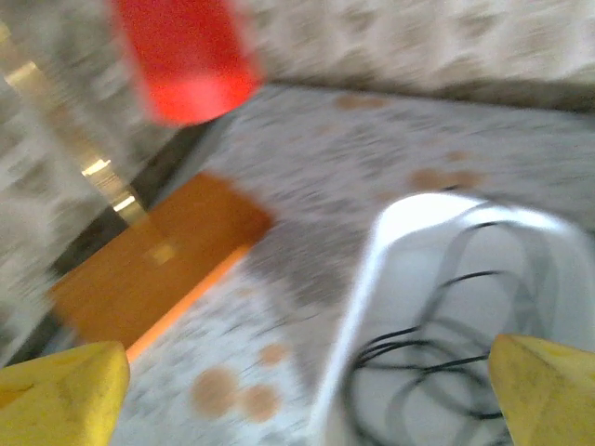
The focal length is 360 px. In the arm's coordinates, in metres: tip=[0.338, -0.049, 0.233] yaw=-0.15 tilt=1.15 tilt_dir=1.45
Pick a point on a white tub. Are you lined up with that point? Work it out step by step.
White tub: pixel (372, 269)
Where the gripper would land, going straight down: below the image
Error right in the image ≈ 0.048 m
Error up in the image ≈ 0.152 m
Image right, in the arm's axes = (cos(yaw), sin(yaw)) = (cos(-0.15), sin(-0.15)) = (0.989, -0.149)
Image up, in the arm's axes = (-sin(yaw), cos(yaw)) = (0.149, 0.989)
Move = error right × image right + error up × image up = 0.048 × (0.989, -0.149) + 0.152 × (0.149, 0.989) = (0.070, 0.143) m
Target = tip + move = (0.338, -0.049) + (0.070, 0.143) = (0.408, 0.094) m
Distance to move = √(0.070² + 0.143²) = 0.159 m
Lined up (within 0.02 m)? 0.159 ≥ 0.02, so no
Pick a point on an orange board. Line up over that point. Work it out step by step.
Orange board: pixel (153, 269)
Where the gripper would land, going straight down: below the image
Error right in the image ≈ -0.165 m
Error up in the image ≈ 0.160 m
Image right, in the arm's axes = (cos(yaw), sin(yaw)) = (cos(-0.15), sin(-0.15)) = (0.989, -0.149)
Image up, in the arm's axes = (-sin(yaw), cos(yaw)) = (0.149, 0.989)
Move = error right × image right + error up × image up = -0.165 × (0.989, -0.149) + 0.160 × (0.149, 0.989) = (-0.139, 0.183) m
Target = tip + move = (0.338, -0.049) + (-0.139, 0.183) = (0.199, 0.134) m
Distance to move = √((-0.139)² + 0.183²) = 0.230 m
Lined up before the move (within 0.02 m)? 0.230 ≥ 0.02, so no
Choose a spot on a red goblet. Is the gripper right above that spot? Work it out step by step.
Red goblet: pixel (186, 56)
Where the gripper would land, going straight down: below the image
Error right in the image ≈ -0.068 m
Error up in the image ≈ 0.177 m
Image right, in the arm's axes = (cos(yaw), sin(yaw)) = (cos(-0.15), sin(-0.15)) = (0.989, -0.149)
Image up, in the arm's axes = (-sin(yaw), cos(yaw)) = (0.149, 0.989)
Move = error right × image right + error up × image up = -0.068 × (0.989, -0.149) + 0.177 × (0.149, 0.989) = (-0.041, 0.185) m
Target = tip + move = (0.338, -0.049) + (-0.041, 0.185) = (0.297, 0.136) m
Distance to move = √((-0.041)² + 0.185²) = 0.189 m
Lined up (within 0.02 m)? 0.189 ≥ 0.02, so no
